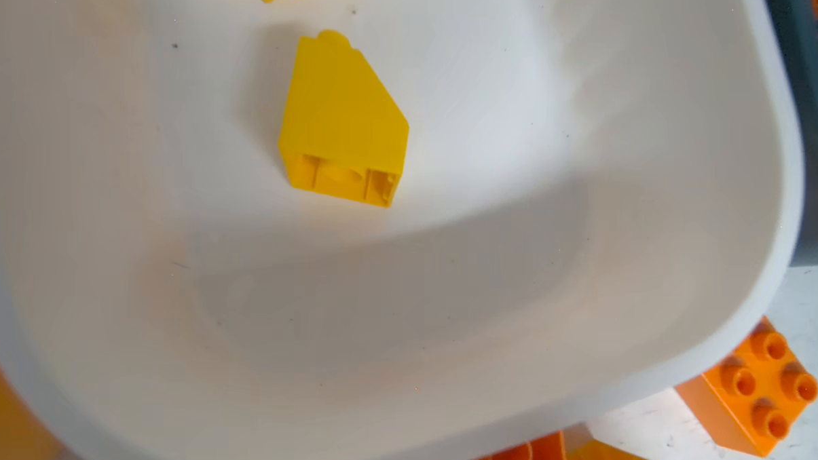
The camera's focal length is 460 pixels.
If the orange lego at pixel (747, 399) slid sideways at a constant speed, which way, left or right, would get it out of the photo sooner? Right.
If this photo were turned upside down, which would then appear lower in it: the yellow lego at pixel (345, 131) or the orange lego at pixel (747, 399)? The yellow lego.
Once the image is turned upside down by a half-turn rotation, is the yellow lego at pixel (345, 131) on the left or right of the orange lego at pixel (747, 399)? Right.
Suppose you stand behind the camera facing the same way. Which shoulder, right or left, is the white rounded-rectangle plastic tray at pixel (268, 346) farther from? Right.
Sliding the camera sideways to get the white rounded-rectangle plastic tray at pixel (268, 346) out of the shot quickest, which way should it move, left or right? Right.
